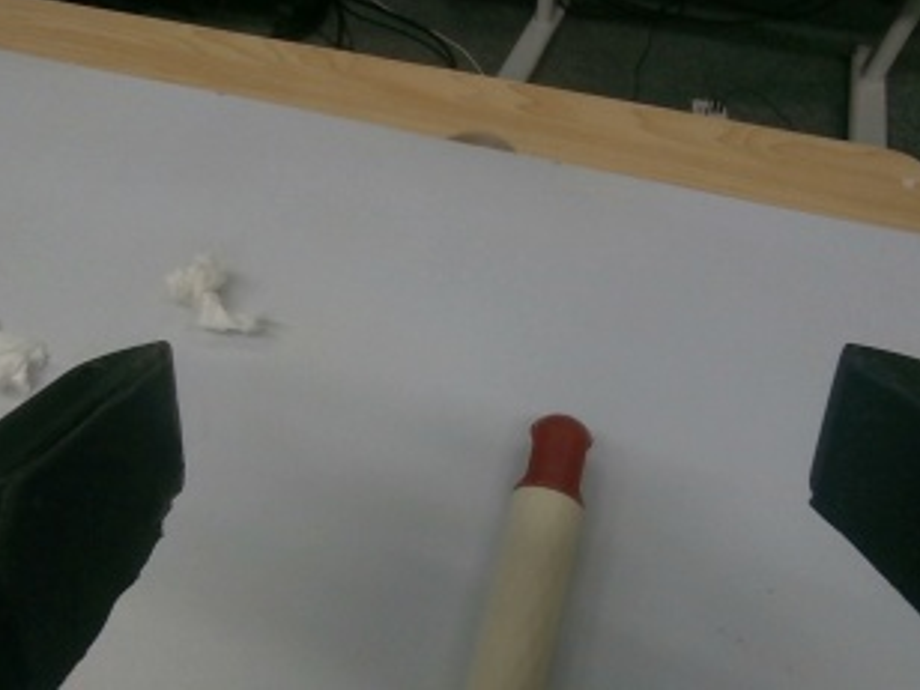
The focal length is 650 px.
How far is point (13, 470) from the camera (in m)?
0.058
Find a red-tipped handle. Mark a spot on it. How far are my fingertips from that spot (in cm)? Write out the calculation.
Where the fingertips would meet: at (480, 369), depth ≈ 11.2 cm
Red-tipped handle: at (536, 551), depth ≈ 19.7 cm
Ahead = object depth - fingertip depth = 19.7 - 11.2 = 8.5 cm
Right of the fingertips ≈ 2.4 cm
Down from the fingertips ≈ 6.0 cm
Total distance = √(ahead² + right² + down²) = √(8.5² + 2.4² + 6.0²) = 10.7 cm
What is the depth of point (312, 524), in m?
0.221
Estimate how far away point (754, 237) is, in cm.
30.3
